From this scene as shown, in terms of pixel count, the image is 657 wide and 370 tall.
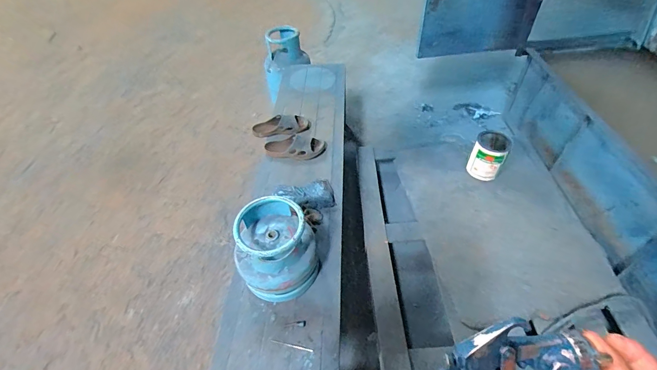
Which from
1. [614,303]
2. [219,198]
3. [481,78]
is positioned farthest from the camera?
[481,78]

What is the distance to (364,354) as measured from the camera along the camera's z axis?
53.06 inches

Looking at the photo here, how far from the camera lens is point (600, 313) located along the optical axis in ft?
4.163

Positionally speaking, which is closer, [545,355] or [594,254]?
[545,355]

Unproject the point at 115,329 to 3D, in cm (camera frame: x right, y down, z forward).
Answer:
(-93.5, 63.7, 144.0)

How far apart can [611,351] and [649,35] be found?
2178 millimetres

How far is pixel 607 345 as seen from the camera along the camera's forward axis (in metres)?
0.257

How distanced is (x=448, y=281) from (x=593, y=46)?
5.285 ft

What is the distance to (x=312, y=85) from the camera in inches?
74.33

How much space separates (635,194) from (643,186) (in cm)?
5.3

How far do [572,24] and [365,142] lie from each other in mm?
1342

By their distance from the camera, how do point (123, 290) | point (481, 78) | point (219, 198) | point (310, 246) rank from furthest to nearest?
point (481, 78) > point (219, 198) > point (123, 290) > point (310, 246)

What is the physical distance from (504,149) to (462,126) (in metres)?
0.569

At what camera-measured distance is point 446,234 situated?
1476mm

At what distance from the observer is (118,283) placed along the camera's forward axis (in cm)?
165.7

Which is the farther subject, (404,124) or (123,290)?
(404,124)

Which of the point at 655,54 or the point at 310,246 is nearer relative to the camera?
the point at 310,246

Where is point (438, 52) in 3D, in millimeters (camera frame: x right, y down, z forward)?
(596, -713, 1766)

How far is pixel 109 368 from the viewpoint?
1345mm

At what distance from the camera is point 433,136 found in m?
2.073

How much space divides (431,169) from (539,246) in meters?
0.630

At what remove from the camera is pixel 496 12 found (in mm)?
1676

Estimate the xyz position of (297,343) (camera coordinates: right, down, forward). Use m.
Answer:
(-0.092, 0.466, 0.964)
